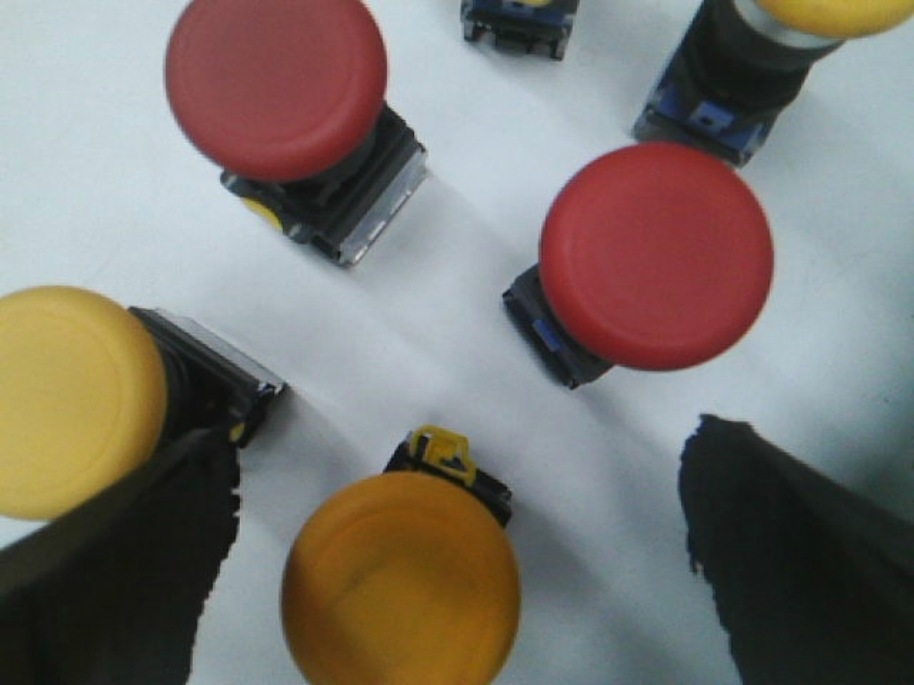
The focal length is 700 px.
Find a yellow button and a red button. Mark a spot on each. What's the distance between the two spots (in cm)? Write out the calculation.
Yellow button: pixel (402, 588), depth ~ 10.9 cm
Red button: pixel (659, 253), depth ~ 11.4 cm
Difference in the image plane ~ 6.7 cm
Depth difference = 11.4 - 10.9 = 0.5 cm
Total distance = sqrt(difference in the image plane**2 + depth difference**2) = sqrt(6.7**2 + 0.5**2) = 6.7 cm
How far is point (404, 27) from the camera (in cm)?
19.9
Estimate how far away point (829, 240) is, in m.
0.190
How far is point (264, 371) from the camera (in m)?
0.181
